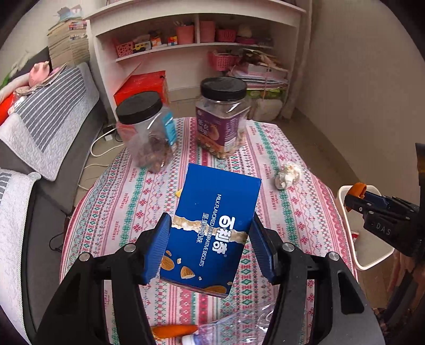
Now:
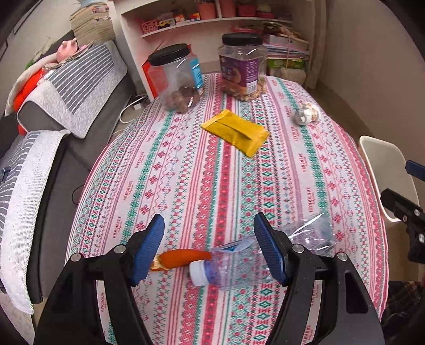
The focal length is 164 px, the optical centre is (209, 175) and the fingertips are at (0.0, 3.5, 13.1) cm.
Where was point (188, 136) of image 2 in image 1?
[162, 207]
